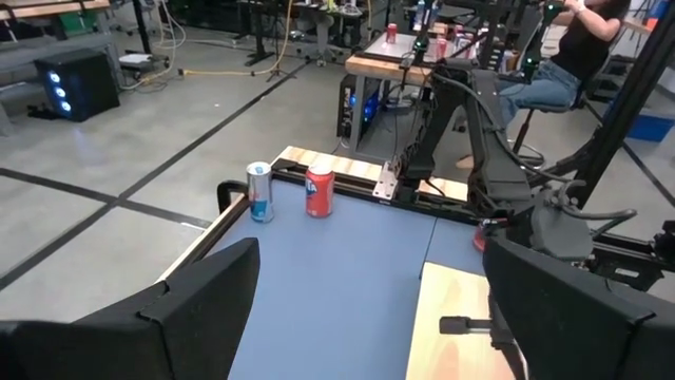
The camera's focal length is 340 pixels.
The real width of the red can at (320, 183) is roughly 6.1 centimeters.
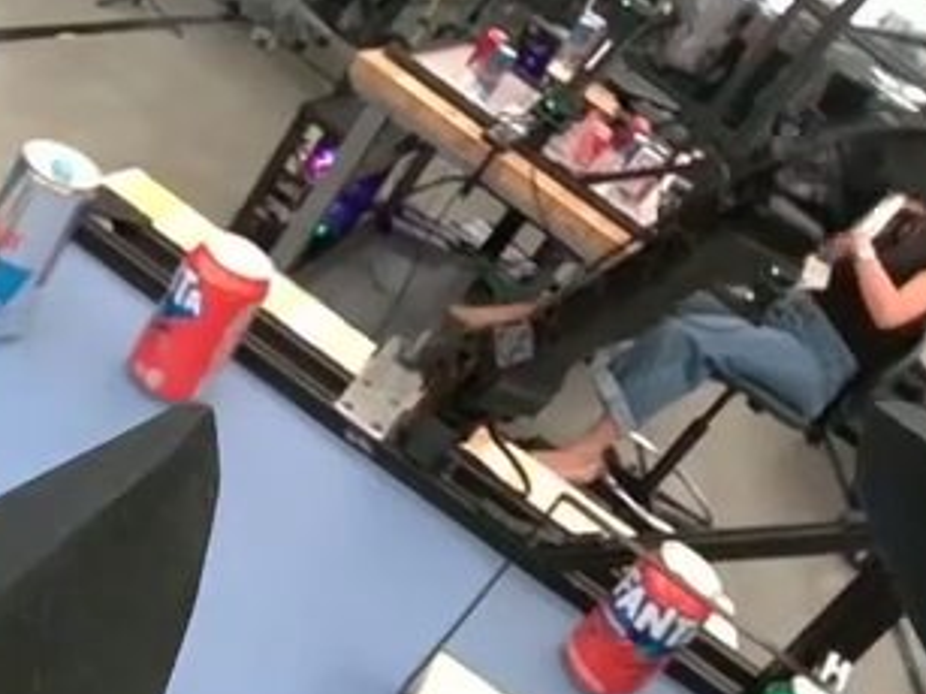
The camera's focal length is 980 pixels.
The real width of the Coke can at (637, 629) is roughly 5.8 centimeters.
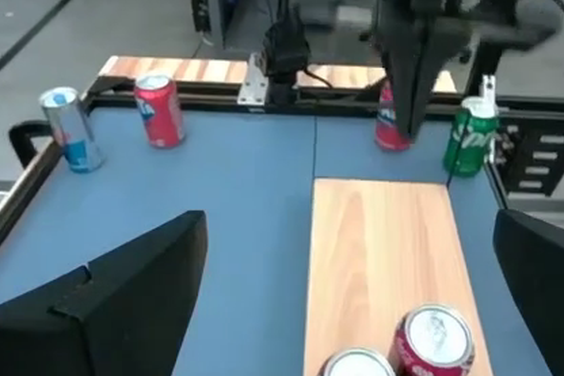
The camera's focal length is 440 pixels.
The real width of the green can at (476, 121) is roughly 6.0 centimeters.
